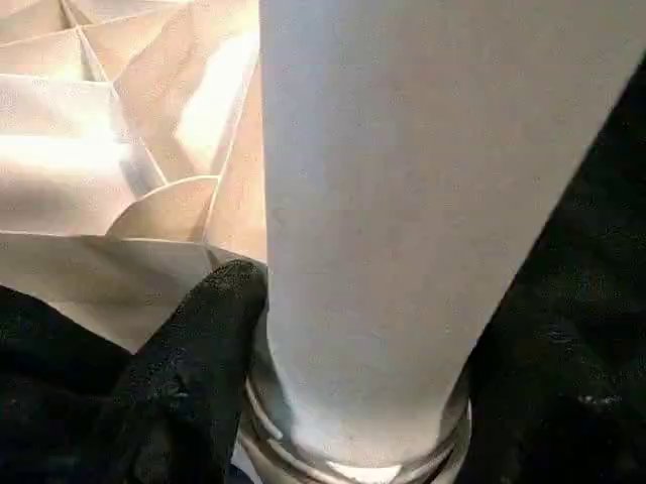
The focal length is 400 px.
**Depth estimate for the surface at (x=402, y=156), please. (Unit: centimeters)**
About 5.2 centimeters.

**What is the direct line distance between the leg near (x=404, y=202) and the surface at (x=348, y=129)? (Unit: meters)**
About 0.013 meters.

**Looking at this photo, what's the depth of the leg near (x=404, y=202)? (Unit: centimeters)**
About 5.5 centimeters.

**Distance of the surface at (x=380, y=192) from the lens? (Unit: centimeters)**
About 5.5 centimeters.

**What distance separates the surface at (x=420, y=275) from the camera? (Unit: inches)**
About 2.4 inches.

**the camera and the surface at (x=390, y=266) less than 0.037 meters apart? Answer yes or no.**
No.

